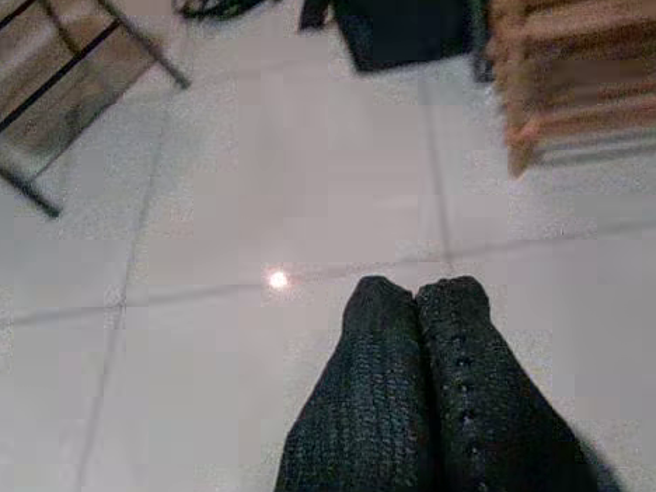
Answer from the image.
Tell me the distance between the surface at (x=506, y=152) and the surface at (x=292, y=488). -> 887 millimeters
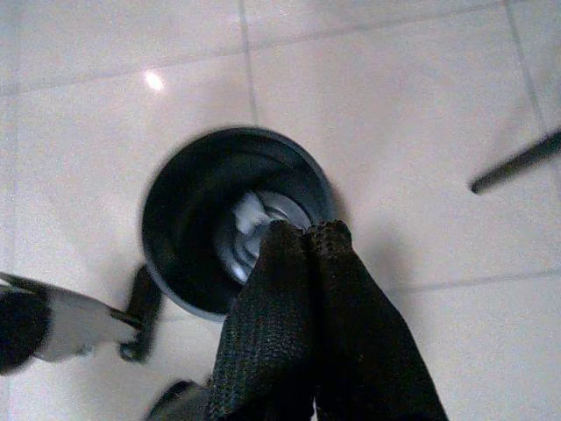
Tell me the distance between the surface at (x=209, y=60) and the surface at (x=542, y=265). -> 757 millimeters
